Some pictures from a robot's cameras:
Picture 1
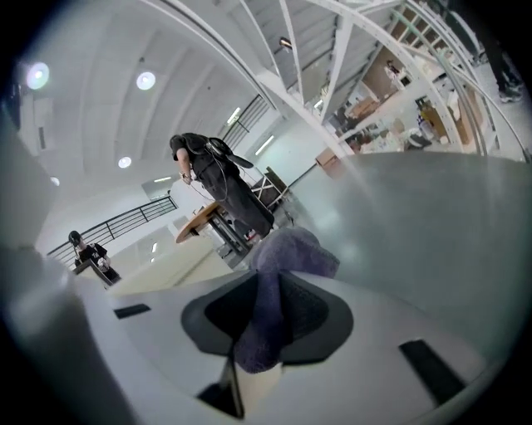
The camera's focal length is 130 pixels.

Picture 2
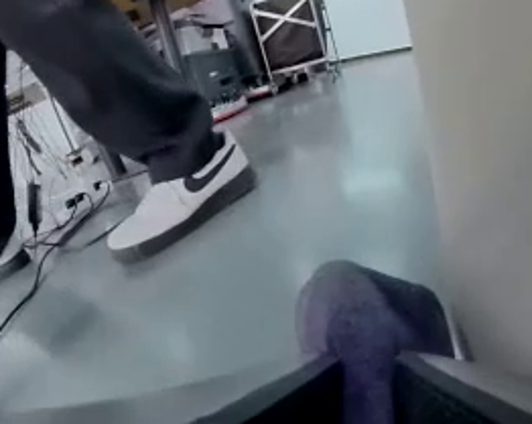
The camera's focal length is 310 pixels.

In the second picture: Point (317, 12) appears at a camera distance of 219 cm.
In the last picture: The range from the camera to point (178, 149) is 54 cm.
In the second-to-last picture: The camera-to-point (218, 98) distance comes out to 466 cm.
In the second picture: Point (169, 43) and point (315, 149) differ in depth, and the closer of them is point (315, 149).
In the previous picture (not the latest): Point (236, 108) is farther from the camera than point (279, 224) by 439 cm.
